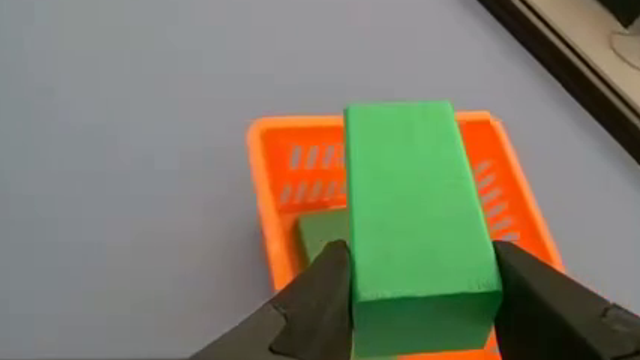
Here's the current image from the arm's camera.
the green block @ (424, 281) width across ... 0.028 m
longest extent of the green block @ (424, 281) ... 0.060 m
